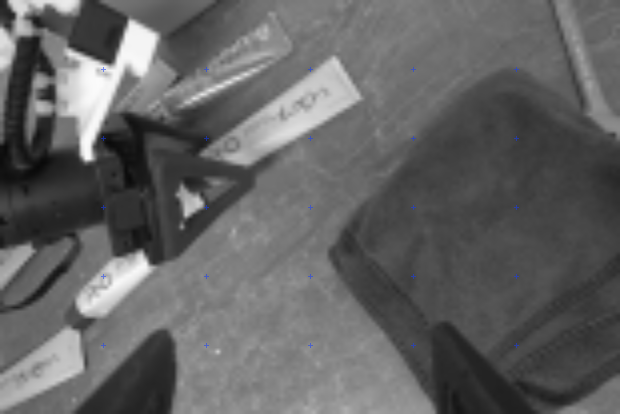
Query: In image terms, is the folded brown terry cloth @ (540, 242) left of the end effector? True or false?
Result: False
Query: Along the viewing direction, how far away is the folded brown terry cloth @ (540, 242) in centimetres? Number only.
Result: 19.9
